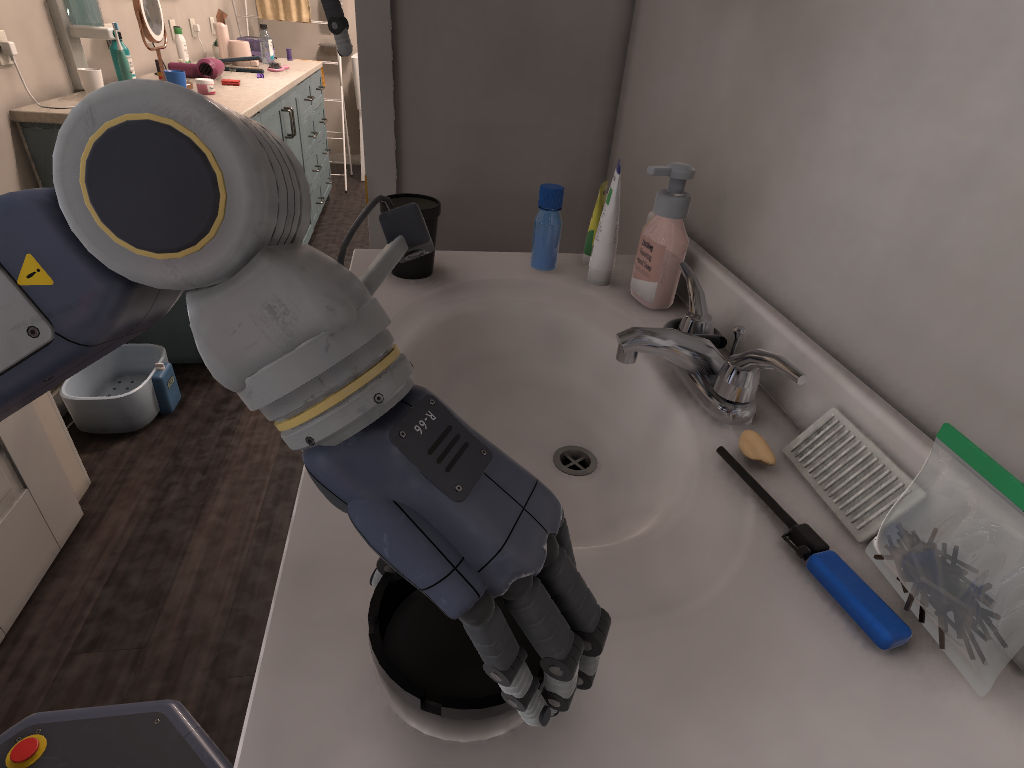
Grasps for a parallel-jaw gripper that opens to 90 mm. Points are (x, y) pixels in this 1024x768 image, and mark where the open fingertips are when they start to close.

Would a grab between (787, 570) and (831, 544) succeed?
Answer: Yes

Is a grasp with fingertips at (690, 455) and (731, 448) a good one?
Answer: No

